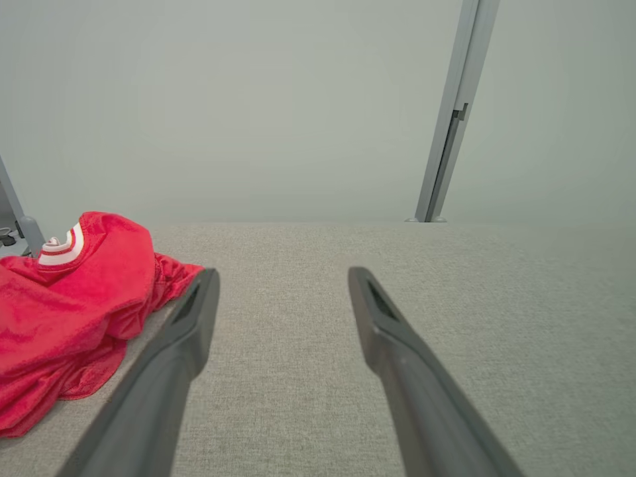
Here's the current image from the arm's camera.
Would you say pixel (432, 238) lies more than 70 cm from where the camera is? No
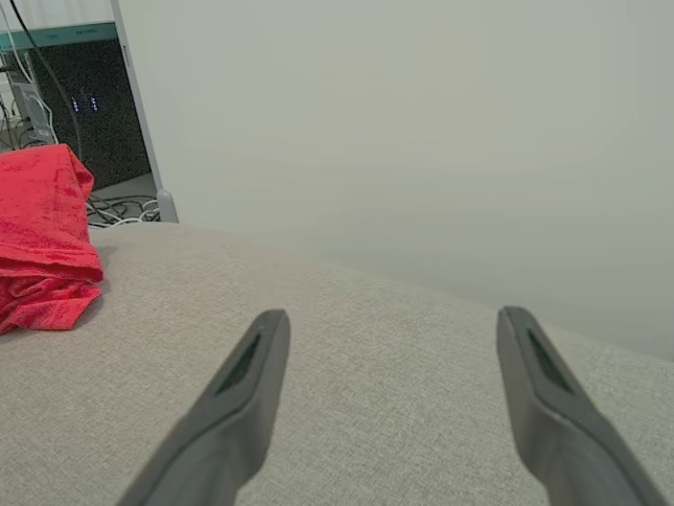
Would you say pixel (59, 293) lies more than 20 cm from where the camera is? Yes
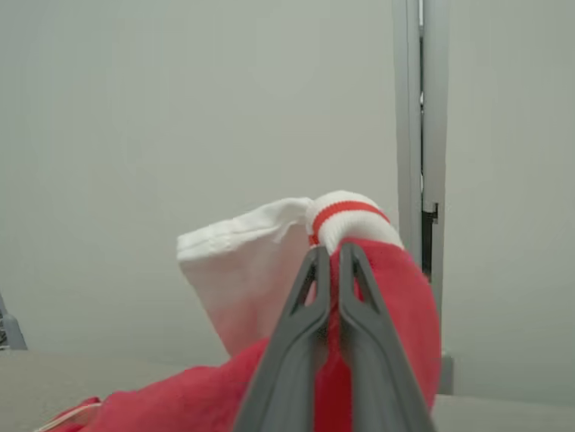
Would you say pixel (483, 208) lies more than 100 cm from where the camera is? No
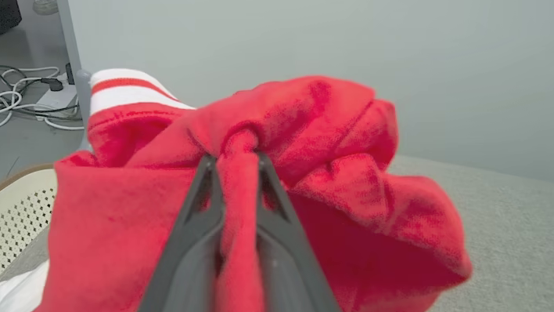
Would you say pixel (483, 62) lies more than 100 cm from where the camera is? No
